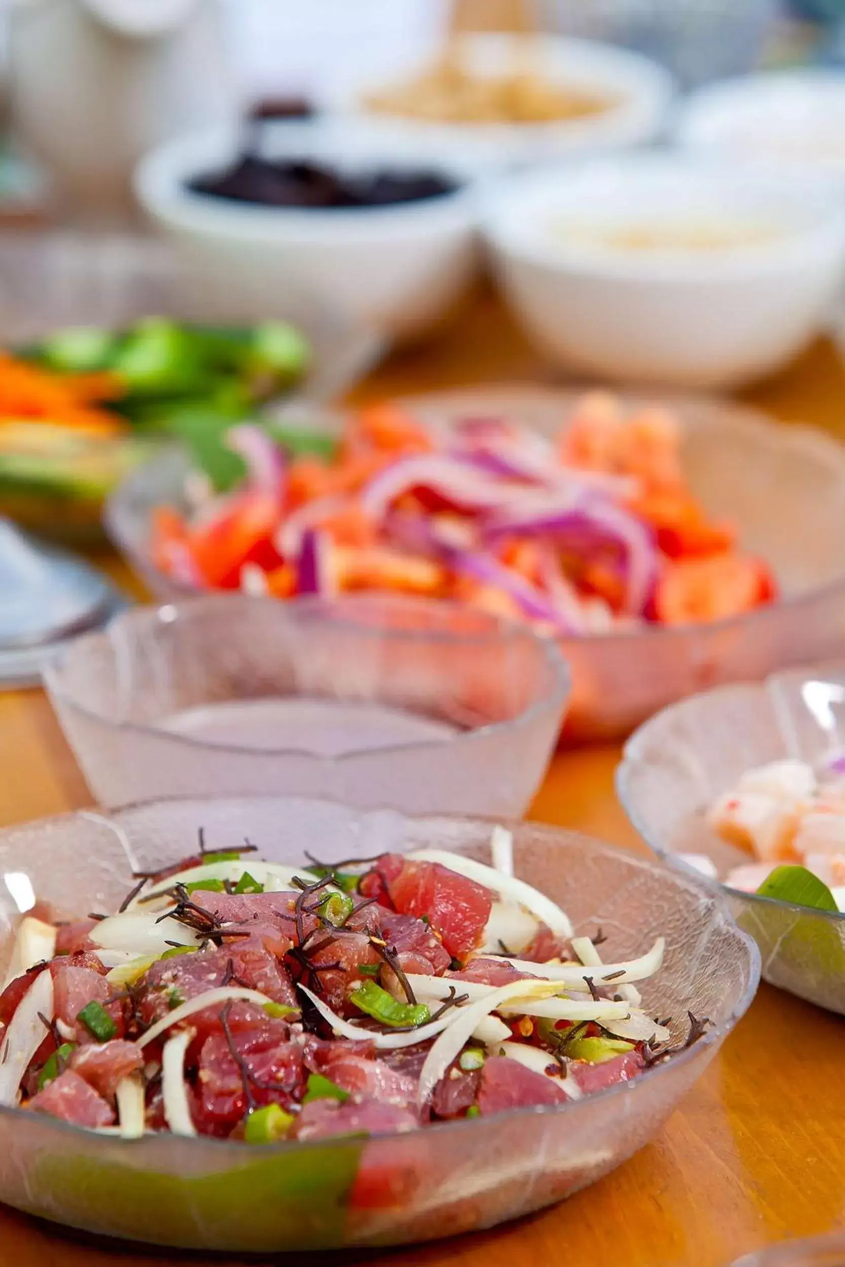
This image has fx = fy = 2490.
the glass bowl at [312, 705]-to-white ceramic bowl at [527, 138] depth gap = 41.8 cm
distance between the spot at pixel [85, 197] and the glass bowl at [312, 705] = 60.6 cm
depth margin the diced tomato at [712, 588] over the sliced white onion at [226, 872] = 19.1 cm
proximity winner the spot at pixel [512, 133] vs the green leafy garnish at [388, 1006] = the green leafy garnish at [388, 1006]
